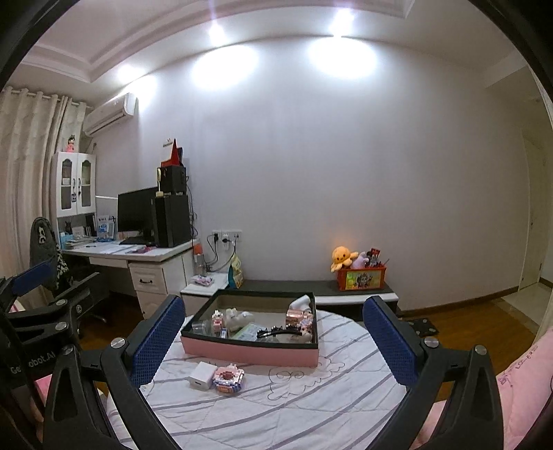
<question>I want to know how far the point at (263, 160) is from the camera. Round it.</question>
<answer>The point at (263, 160) sits about 148 cm away.</answer>
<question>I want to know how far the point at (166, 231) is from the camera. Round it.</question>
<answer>The point at (166, 231) sits about 132 cm away.</answer>
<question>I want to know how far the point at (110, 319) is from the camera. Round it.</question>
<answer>The point at (110, 319) sits about 151 cm away.</answer>
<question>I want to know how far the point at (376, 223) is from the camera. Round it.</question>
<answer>The point at (376, 223) sits about 143 cm away.</answer>
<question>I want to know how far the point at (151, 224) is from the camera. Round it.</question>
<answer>The point at (151, 224) sits about 152 cm away.</answer>
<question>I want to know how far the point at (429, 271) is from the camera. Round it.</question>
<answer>The point at (429, 271) sits about 141 cm away.</answer>
